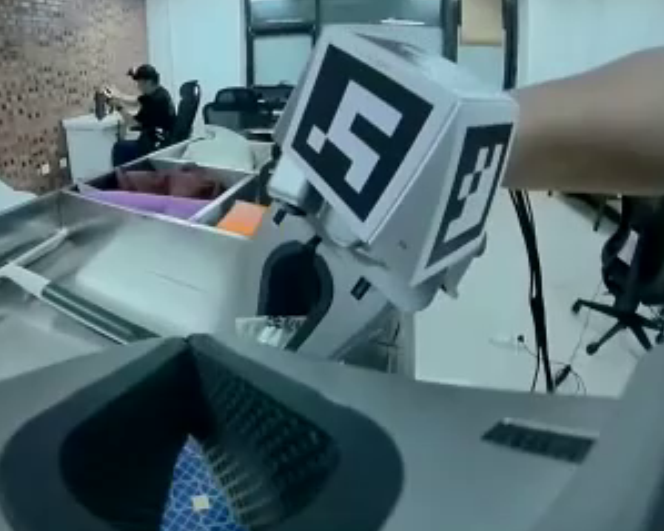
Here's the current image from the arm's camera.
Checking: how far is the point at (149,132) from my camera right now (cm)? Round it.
roughly 370 cm
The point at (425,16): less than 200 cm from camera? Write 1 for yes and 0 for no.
0
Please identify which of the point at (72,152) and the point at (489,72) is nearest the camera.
the point at (72,152)
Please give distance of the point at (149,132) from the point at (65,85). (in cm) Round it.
roughly 143 cm
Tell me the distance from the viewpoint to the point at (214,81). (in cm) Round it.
roughly 520 cm
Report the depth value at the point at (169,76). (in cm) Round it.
roughly 499 cm
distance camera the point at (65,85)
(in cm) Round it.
roughly 300 cm
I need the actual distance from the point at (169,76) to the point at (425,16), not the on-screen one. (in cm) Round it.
roughly 484 cm
